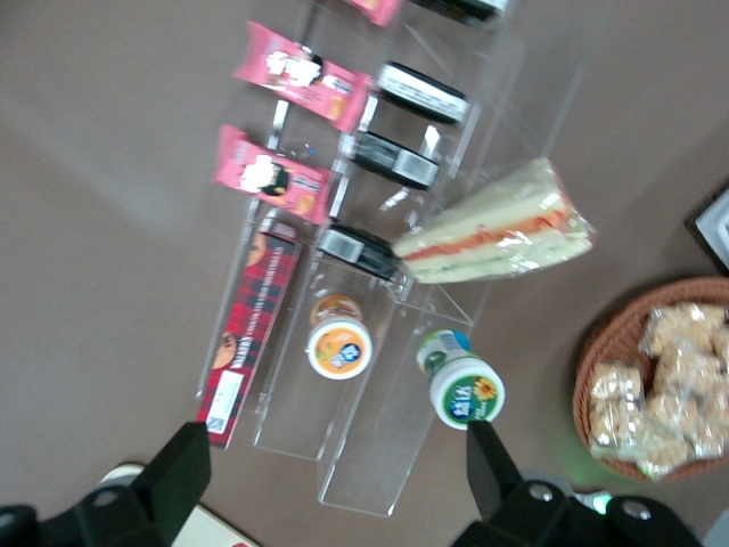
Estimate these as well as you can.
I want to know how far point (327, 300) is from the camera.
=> about 441 millimetres
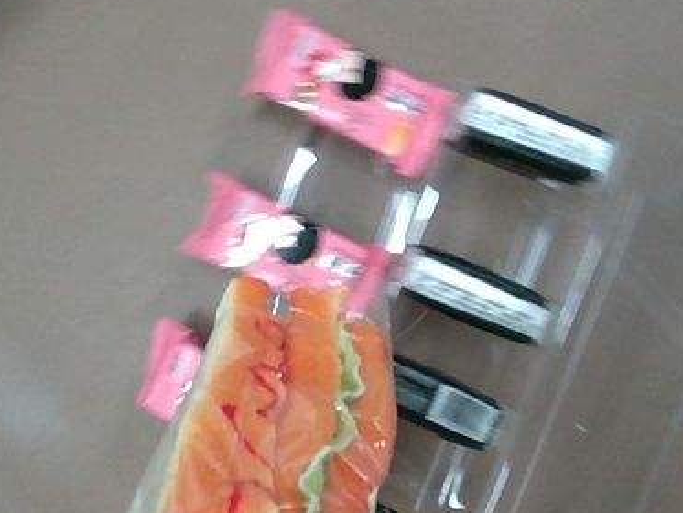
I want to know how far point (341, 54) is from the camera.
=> about 439 millimetres
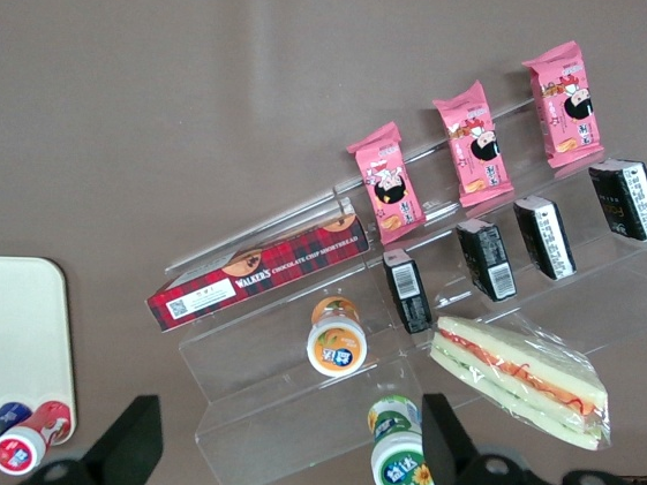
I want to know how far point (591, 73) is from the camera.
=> about 522 millimetres
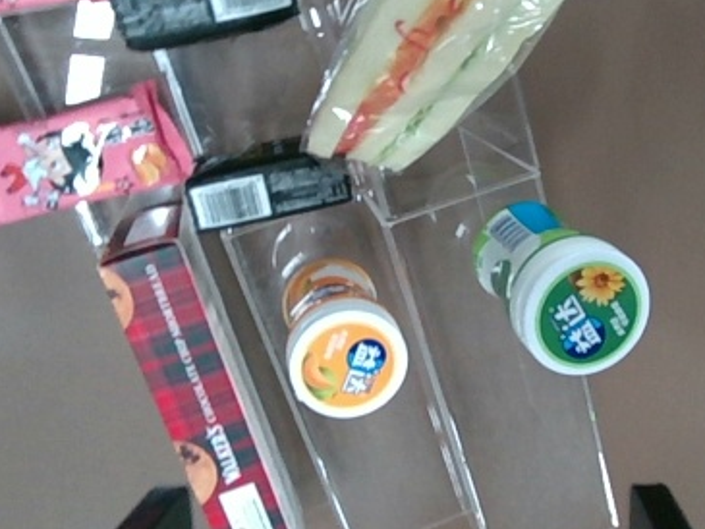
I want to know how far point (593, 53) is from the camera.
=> about 481 millimetres
